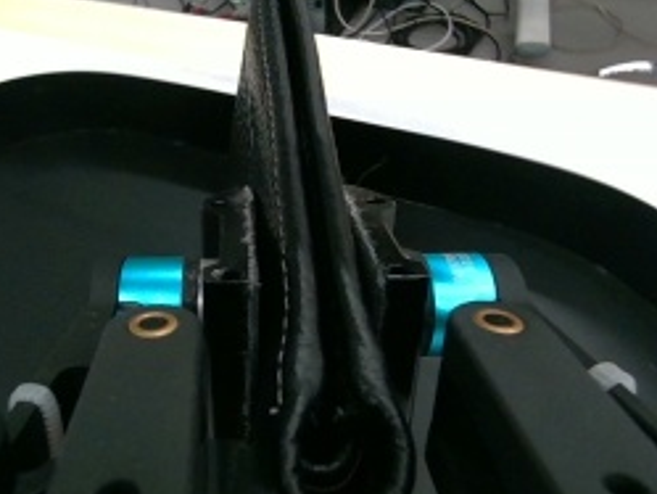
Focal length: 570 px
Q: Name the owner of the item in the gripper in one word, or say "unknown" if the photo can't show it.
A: Unknown
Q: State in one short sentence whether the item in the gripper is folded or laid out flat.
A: The item is folded over on itself.
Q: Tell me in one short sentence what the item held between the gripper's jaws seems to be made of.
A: It seems to be made of leather.
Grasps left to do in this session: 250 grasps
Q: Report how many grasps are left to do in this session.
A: 250 grasps
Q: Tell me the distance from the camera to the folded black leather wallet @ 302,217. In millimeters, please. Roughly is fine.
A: ~96 millimeters
